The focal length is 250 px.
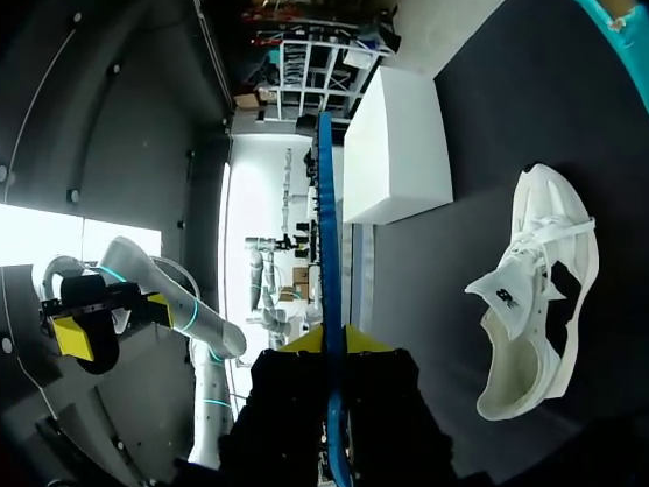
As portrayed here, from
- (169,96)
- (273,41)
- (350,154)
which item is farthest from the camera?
(169,96)

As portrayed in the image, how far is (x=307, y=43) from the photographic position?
2311 mm

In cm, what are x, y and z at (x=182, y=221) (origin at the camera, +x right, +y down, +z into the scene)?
(-275.9, -39.8, 416.5)

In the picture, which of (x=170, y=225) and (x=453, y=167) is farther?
(x=170, y=225)

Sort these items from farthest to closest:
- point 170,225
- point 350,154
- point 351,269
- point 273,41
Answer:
point 170,225 → point 273,41 → point 351,269 → point 350,154

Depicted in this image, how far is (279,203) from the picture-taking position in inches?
178.39

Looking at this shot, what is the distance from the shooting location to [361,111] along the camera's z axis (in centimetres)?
56.2

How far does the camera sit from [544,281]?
153mm

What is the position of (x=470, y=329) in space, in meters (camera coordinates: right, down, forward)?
(0.255, 0.154, 0.359)

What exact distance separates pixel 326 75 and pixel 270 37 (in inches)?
47.26

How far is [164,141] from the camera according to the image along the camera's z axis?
3123 mm

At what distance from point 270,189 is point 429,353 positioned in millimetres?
4445

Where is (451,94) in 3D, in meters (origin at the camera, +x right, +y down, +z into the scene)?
(0.259, -0.306, 0.386)

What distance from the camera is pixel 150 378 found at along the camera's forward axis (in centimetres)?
262.9

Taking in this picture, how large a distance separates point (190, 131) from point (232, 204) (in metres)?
1.756

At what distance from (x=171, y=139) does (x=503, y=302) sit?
4579 millimetres

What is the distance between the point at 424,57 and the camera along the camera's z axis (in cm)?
164.1

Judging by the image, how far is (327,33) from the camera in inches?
86.49

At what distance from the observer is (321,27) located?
7.049 feet

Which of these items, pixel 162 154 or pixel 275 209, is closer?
pixel 162 154

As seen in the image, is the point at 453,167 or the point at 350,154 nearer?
the point at 453,167

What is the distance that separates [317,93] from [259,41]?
6.086 ft

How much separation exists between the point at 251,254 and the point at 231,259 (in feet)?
10.344
